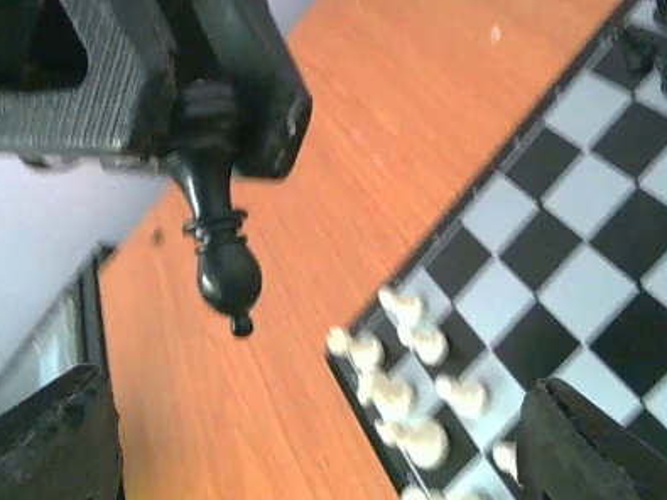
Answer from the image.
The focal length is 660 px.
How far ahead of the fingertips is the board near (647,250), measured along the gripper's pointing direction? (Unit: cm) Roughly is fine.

15cm.

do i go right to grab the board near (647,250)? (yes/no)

Yes.

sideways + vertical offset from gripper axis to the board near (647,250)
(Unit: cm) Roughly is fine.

Right by 13cm, down by 8cm.

